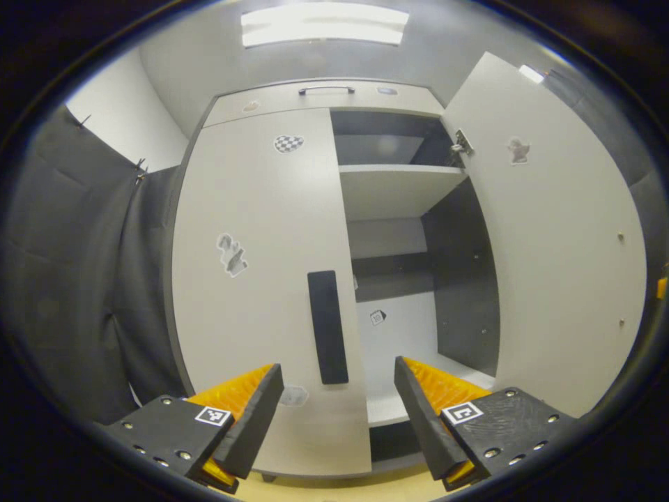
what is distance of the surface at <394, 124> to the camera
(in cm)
Approx. 39.5 centimetres
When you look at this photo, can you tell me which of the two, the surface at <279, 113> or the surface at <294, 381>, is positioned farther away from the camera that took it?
The surface at <279, 113>
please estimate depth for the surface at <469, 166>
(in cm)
Approx. 31.5 centimetres
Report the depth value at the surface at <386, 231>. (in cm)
Approx. 56.9 centimetres
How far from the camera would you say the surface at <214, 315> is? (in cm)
Approx. 25.0 centimetres
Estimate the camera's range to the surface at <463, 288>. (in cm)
Approx. 40.0 centimetres
